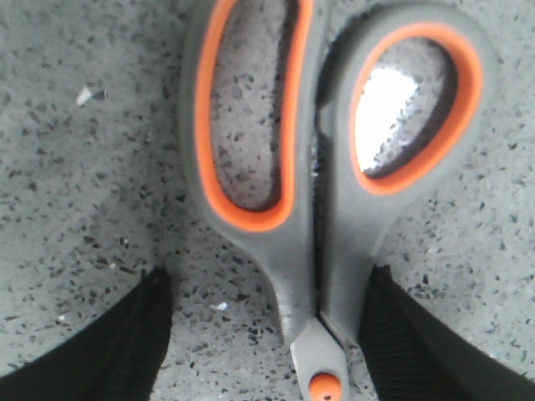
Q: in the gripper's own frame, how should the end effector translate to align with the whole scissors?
right by 2.5 centimetres; up by 2.9 centimetres
